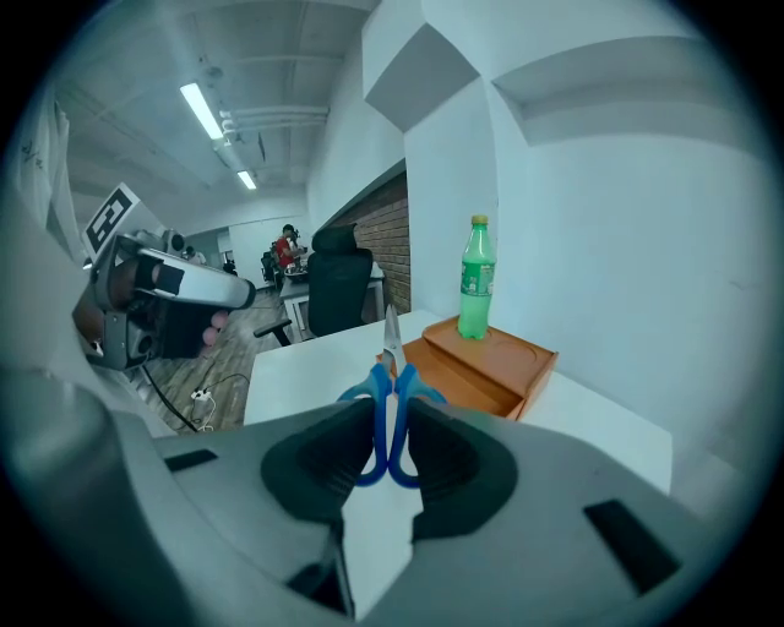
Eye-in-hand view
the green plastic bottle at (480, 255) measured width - 56 millimeters
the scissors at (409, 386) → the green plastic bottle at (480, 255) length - 275 millimeters
